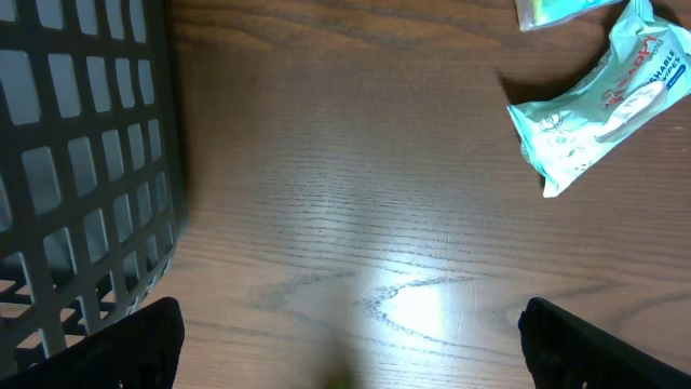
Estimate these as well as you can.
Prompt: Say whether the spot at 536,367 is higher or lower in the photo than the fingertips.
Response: lower

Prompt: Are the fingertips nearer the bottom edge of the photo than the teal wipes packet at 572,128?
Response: yes

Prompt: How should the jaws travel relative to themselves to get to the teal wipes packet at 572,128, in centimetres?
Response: right by 13.9, up by 1.5, forward by 14.1

